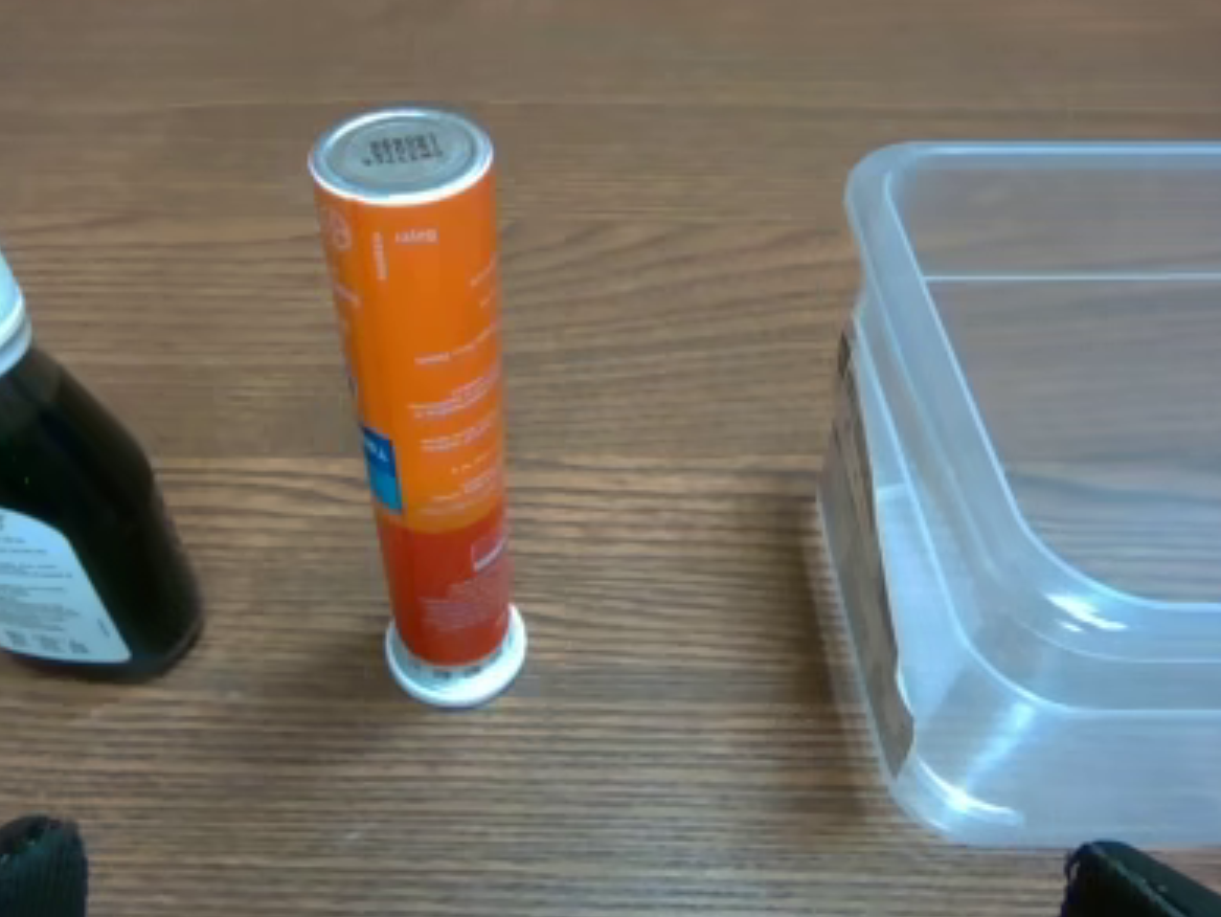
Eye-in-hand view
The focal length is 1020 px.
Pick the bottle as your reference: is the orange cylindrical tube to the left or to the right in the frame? right
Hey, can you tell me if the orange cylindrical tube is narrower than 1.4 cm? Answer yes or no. no
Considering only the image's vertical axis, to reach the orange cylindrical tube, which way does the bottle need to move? up
